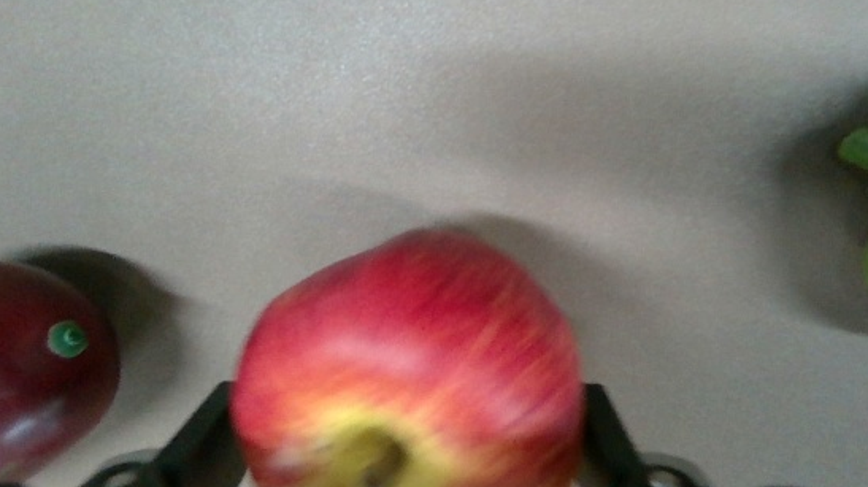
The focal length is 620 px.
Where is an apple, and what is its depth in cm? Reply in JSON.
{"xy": [407, 410], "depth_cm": 11.0}
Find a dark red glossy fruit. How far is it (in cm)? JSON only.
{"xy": [26, 349], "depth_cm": 14.9}
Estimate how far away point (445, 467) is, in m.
0.110
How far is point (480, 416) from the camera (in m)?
0.109
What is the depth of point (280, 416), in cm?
11.5
